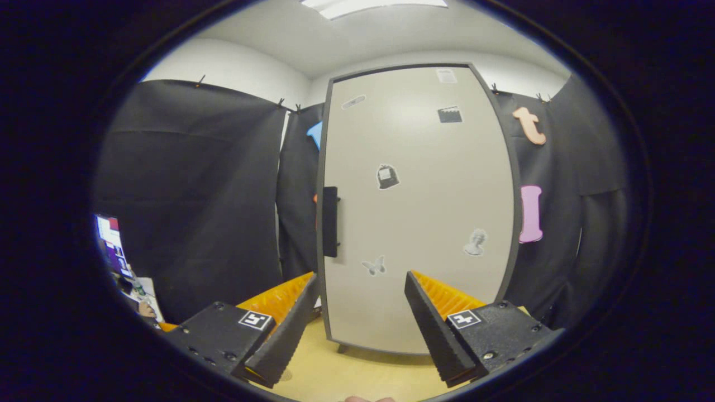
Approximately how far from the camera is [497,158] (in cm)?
22.2

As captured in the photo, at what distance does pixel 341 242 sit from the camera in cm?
32.8

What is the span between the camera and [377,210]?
304mm

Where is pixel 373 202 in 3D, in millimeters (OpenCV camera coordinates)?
(25, -5, 308)

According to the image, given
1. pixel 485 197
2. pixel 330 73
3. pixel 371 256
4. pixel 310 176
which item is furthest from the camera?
pixel 330 73

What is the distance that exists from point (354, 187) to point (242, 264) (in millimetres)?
897

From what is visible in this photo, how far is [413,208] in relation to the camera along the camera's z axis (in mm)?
279

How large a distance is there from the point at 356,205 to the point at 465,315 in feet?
0.897

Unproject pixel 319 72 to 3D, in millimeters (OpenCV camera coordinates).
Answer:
(-434, -1650, 1415)

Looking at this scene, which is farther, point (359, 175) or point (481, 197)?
point (359, 175)

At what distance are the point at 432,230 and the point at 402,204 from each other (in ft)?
0.230

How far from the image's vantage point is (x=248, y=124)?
0.888 meters

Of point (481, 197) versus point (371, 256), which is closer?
point (481, 197)

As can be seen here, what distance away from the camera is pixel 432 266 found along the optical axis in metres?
0.258

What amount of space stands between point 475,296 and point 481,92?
17.23 inches

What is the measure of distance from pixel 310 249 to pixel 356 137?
2.640ft

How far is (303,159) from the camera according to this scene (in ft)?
3.441

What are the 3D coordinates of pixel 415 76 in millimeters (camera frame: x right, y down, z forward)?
(126, -327, 288)

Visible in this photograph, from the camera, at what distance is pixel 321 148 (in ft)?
1.203

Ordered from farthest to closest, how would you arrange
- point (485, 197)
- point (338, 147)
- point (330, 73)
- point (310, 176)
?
1. point (330, 73)
2. point (310, 176)
3. point (338, 147)
4. point (485, 197)

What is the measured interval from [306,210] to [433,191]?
2.743 feet

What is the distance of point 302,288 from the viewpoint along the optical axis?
115 mm

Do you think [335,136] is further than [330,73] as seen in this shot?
No
